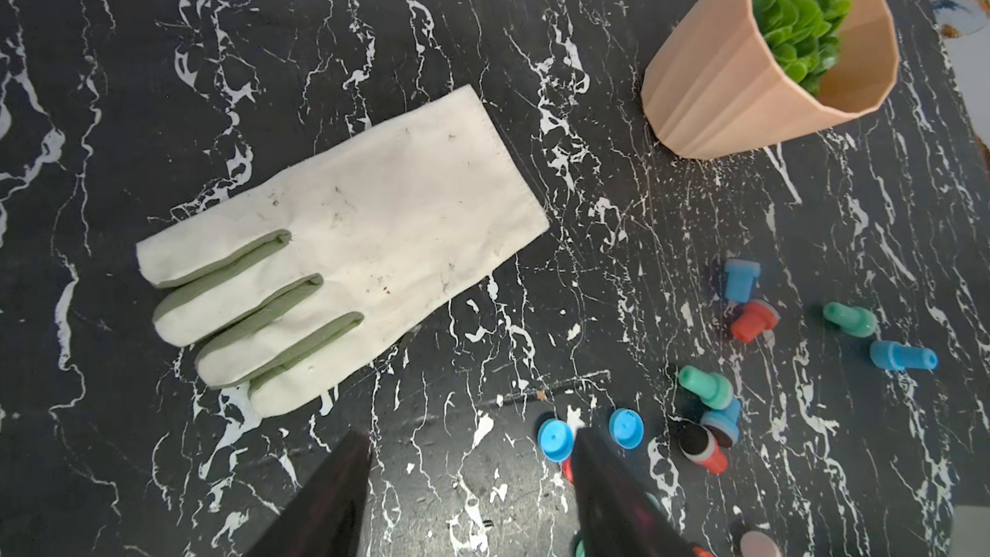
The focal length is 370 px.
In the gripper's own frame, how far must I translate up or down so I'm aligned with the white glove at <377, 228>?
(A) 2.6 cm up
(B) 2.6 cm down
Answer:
B
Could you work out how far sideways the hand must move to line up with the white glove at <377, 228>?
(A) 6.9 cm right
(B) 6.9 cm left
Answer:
B
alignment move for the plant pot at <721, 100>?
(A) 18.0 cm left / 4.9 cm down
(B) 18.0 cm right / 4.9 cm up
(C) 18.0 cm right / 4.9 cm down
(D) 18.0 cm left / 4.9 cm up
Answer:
B
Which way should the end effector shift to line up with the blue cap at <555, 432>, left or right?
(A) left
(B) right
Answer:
B
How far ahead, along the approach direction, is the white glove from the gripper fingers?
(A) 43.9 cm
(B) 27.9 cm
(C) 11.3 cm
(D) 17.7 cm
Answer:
D
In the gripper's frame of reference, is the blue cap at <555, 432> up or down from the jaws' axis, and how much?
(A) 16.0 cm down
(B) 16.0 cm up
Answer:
A
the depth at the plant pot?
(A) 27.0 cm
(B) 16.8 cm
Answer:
A
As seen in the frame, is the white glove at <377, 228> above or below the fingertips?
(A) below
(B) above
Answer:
B
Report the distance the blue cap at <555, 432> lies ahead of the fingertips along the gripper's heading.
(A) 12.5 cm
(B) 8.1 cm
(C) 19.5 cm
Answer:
A
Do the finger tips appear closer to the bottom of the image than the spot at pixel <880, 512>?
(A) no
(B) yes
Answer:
A
